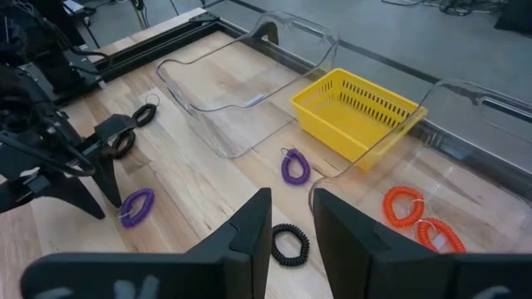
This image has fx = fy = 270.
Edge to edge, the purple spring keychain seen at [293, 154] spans 3.8 cm.
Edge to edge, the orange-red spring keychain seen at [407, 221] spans 4.6 cm.
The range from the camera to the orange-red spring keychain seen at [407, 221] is 30.8 cm.
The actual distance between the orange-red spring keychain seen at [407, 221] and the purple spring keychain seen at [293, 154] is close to 16.9 cm.
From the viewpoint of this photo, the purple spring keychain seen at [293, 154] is 39.6 cm away.
